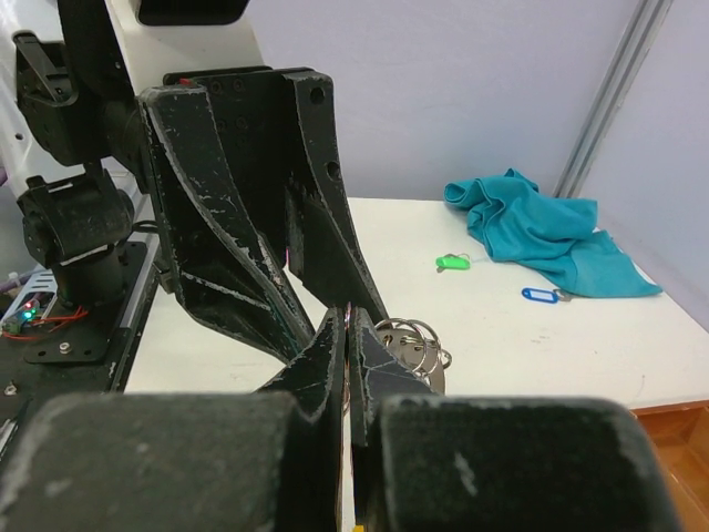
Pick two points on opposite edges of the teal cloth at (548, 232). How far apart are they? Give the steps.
Real size ≈ 31.5 cm
Edges: (445, 189), (636, 270)
Size in pixels = √((636 − 445)² + (270 − 189)²) = 207 px
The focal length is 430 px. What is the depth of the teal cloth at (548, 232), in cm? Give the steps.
Distance from the camera = focal length × real size / size in pixels = 430 × 31.5 / 207 = 65.4 cm
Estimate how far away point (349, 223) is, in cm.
18.9
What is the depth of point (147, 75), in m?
0.163
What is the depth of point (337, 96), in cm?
68.1
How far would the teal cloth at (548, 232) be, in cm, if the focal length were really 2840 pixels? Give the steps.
Distance from the camera = focal length × real size / size in pixels = 2840 × 31.5 / 207 = 432.2 cm
